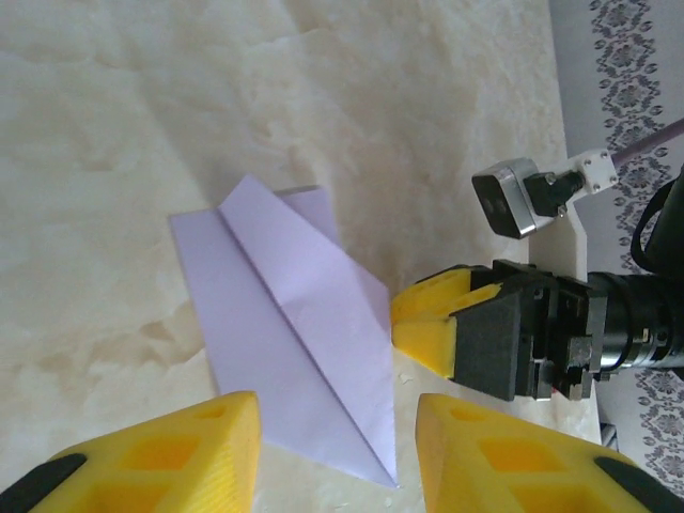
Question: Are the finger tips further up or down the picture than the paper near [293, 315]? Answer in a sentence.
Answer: The finger tips are further down in the picture.

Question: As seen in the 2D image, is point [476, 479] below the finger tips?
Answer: Yes.

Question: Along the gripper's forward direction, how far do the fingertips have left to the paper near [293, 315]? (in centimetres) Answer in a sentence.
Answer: Ignoring sideways offset, the paper near [293, 315] is ahead of the fingertips along the approach axis by 11 cm.

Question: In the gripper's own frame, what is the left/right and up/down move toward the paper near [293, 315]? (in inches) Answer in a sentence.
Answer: The alignment correction needed for the paper near [293, 315] in the end effector's frame is 1 in left and 2 in down.

